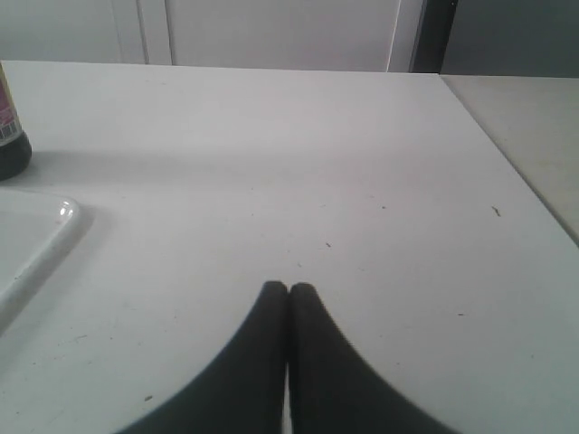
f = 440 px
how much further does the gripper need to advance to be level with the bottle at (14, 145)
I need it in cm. About 31.6 cm.
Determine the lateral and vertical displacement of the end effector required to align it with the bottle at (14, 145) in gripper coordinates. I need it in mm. 253 mm to the left, 30 mm down.
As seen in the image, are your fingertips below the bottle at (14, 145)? Yes.
